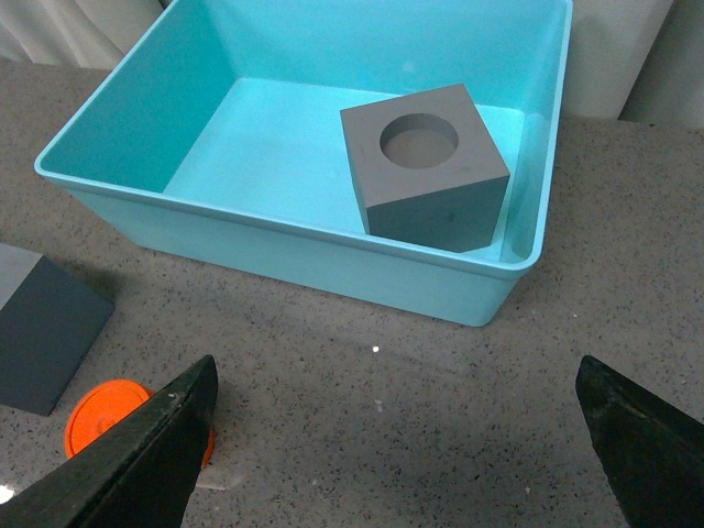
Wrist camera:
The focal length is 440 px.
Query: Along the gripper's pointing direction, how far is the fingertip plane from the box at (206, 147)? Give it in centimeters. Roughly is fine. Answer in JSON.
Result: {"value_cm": 34}
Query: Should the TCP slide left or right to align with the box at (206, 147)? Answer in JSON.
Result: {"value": "left"}
